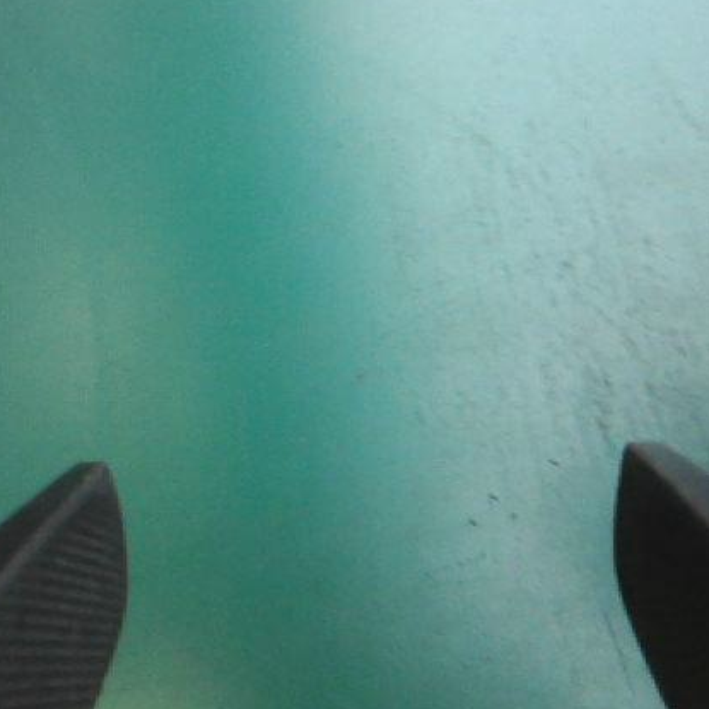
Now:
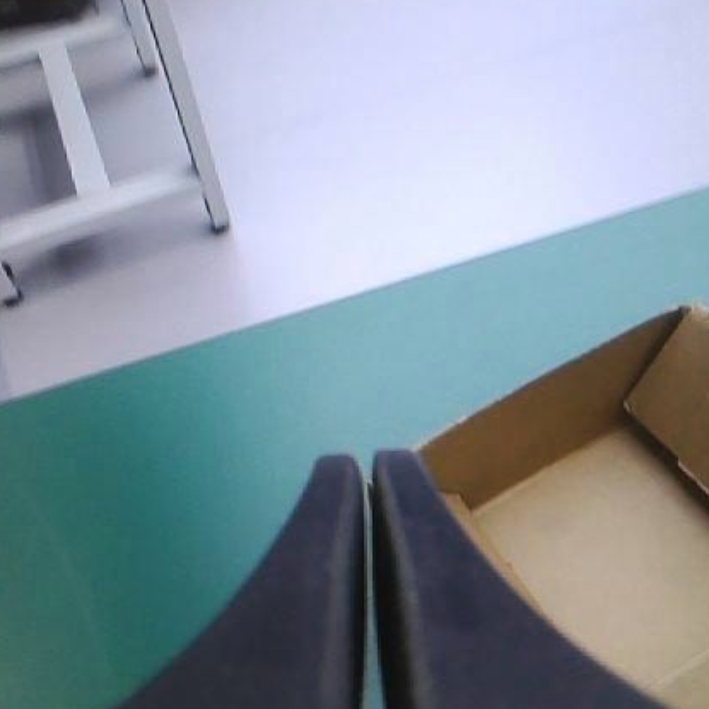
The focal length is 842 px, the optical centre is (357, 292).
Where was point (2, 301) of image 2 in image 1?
out of view
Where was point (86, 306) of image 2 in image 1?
out of view
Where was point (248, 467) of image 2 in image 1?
[307, 42]
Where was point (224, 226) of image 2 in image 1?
out of view
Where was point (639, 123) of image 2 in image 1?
out of view
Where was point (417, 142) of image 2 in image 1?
out of view
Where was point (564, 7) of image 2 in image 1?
out of view
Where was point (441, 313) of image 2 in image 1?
out of view
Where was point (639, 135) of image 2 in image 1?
out of view
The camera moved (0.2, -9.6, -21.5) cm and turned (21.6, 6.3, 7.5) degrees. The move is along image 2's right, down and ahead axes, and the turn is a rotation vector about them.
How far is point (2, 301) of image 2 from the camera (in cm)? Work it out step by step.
Match in image 1: out of view, so can't triangulate
Estimated depth ≈ 211.6 cm
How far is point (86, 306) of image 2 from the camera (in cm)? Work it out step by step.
Match in image 1: out of view, so can't triangulate
Estimated depth ≈ 208.5 cm
